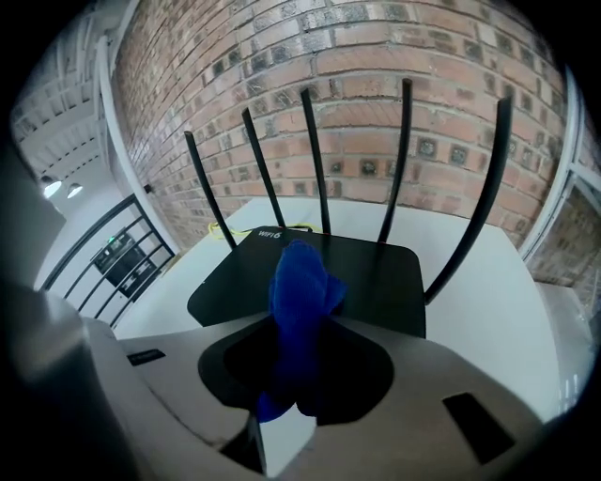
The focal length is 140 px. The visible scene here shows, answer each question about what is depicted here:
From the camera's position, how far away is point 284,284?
3.77 inches

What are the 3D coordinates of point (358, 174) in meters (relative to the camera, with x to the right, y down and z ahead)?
(0.148, -0.168, 0.326)

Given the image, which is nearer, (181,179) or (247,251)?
(247,251)

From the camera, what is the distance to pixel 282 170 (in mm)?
406

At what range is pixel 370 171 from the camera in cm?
30.9

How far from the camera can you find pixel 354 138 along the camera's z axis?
10.84 inches

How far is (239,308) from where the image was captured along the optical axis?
0.138m

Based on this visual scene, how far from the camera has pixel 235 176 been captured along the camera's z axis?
491 millimetres

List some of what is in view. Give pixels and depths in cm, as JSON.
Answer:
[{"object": "cloth", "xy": [299, 281], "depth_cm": 9.7}]

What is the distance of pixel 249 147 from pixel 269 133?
9.1 centimetres

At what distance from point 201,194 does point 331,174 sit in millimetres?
697

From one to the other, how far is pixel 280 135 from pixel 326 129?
129 millimetres

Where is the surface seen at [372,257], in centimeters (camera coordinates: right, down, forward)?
(9.0, 2.1, 16.4)

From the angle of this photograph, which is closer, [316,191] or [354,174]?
[354,174]

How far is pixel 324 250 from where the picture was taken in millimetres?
186

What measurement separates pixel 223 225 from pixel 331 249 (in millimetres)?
166

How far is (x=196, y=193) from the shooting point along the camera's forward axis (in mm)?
679

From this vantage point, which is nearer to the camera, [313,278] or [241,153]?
[313,278]
